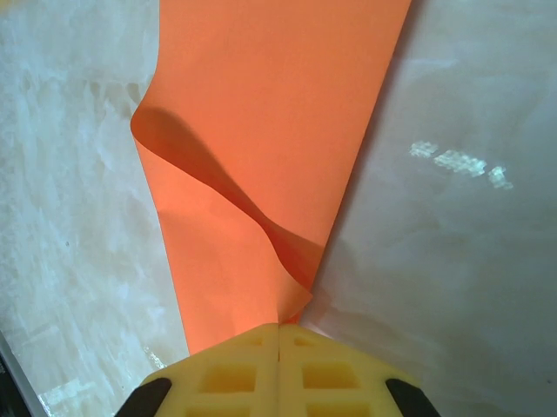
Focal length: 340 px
The spot at 257,56 has a depth from the camera of 99mm.
From where the picture was taken, the spot at 401,286 is about 84mm away.
The depth of the spot at 149,274 is 156mm.
The camera sees the spot at 229,360 at a depth of 71mm.
The range from the camera to the spot at 300,347 is 77mm.
The spot at 149,274 and the spot at 472,34 sit about 147mm from each other.
